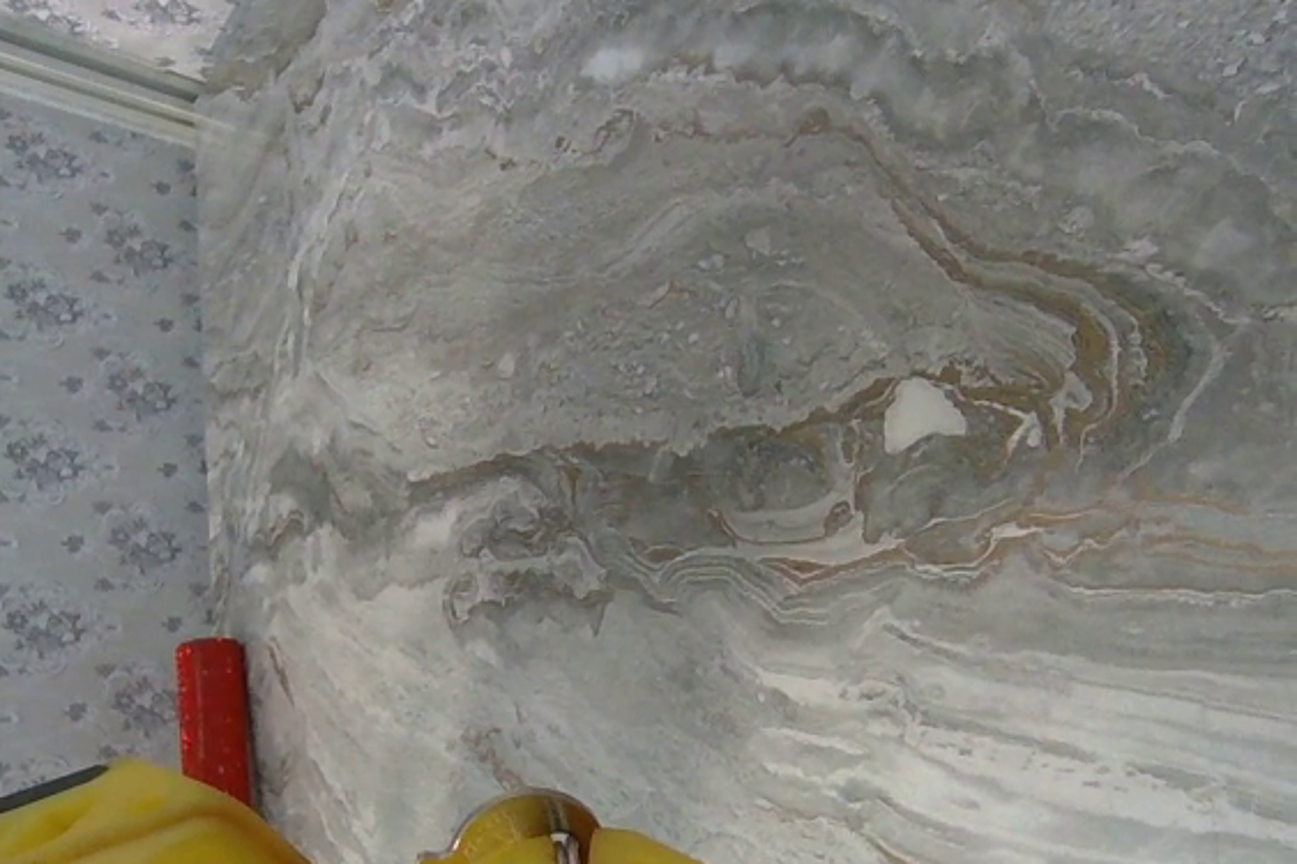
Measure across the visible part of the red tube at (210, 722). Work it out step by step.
Real size ≈ 4.0 cm
Edges: (181, 724), (250, 720)
Size in the image = sqrt((250 - 181)^2 + (724 - 720)^2) = 69 px
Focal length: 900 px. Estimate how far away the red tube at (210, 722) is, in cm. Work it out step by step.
Depth = focal length * real size / size in the image = 900 * 4.0 / 69 = 52.2 cm
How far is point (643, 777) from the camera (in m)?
0.295
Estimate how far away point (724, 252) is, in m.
0.274
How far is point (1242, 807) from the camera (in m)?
0.171
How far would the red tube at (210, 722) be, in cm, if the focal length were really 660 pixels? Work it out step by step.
Depth = focal length * real size / size in the image = 660 * 4.0 / 69 = 38.3 cm
